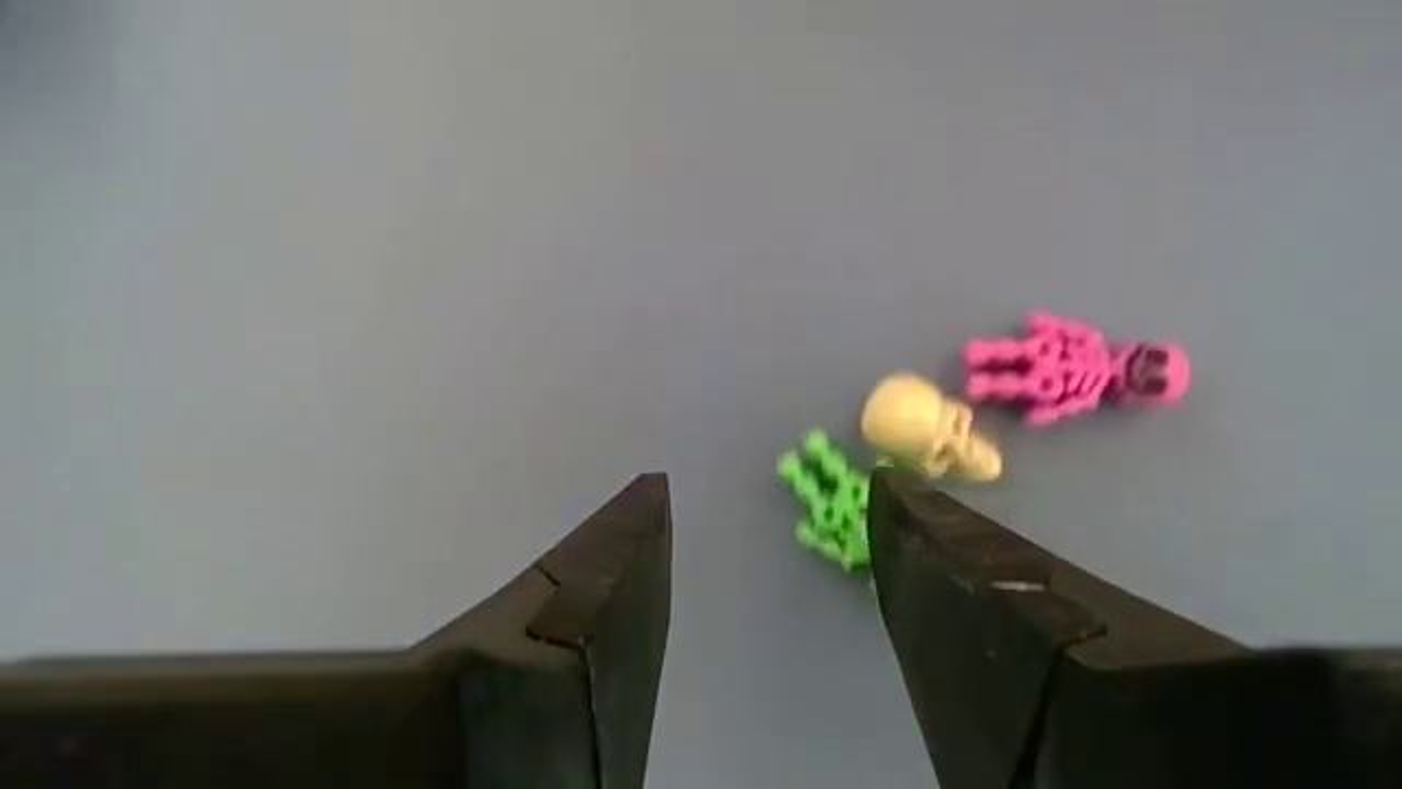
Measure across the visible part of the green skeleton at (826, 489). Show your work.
True size ~ 2.7 cm
Opposite edges: (809, 431), (851, 572)
Apparent size = sqrt((851 - 809)**2 + (572 - 431)**2) = 147 px
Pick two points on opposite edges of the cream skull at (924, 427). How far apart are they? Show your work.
True size ~ 2.6 cm
Opposite edges: (866, 403), (1002, 460)
Apparent size = sqrt((1002 - 866)**2 + (460 - 403)**2) = 147 px
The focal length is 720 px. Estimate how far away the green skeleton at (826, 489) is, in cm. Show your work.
Distance = focal length * true size / apparent size = 720 * 2.7 / 147 = 13.2 cm
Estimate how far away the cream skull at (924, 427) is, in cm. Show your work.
Distance = focal length * true size / apparent size = 720 * 2.6 / 147 = 12.7 cm
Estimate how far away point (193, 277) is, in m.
0.166
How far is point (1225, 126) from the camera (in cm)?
13.2
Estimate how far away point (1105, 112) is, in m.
0.136
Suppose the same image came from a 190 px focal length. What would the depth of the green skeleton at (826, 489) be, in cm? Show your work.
Distance = focal length * true size / apparent size = 190 * 2.7 / 147 = 3.5 cm
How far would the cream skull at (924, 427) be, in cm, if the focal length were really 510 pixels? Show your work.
Distance = focal length * true size / apparent size = 510 * 2.6 / 147 = 9.0 cm
